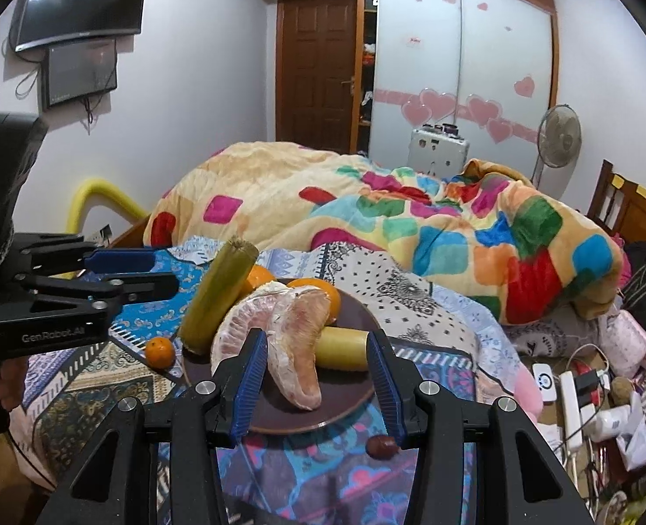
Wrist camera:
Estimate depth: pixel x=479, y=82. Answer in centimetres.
about 138.0 cm
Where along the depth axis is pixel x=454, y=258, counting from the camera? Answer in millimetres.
about 504 mm
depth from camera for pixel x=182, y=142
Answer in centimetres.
about 150.3 cm
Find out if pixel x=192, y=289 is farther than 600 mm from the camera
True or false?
false
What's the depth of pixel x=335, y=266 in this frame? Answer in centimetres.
about 43.3 cm
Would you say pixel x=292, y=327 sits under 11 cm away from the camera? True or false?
false
